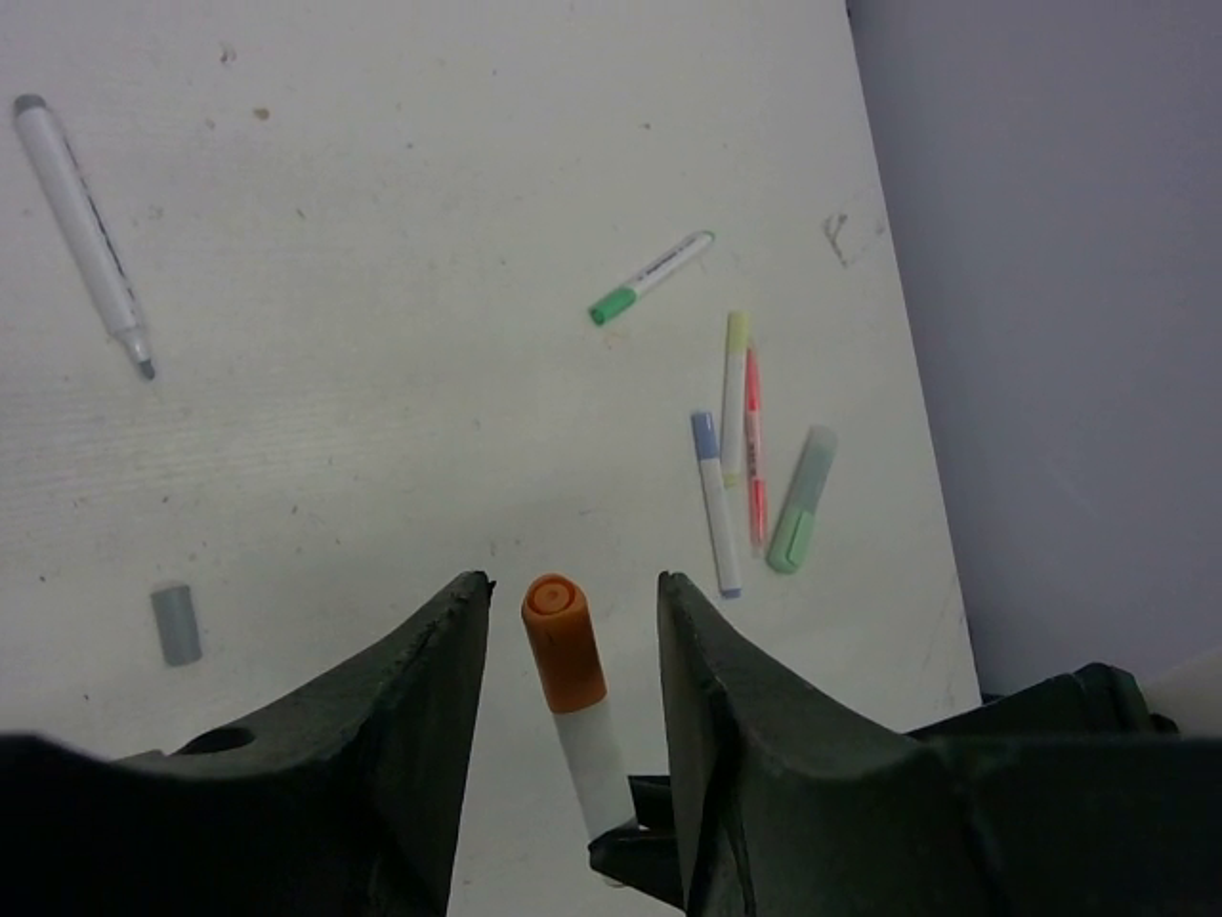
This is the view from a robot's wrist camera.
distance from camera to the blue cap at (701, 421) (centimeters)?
About 48.9 cm

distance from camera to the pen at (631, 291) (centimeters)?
About 45.8 cm

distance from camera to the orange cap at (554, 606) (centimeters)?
About 13.9 cm

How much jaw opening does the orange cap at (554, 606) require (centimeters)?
About 1.2 cm

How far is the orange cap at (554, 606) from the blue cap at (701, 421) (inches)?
About 14.2 in

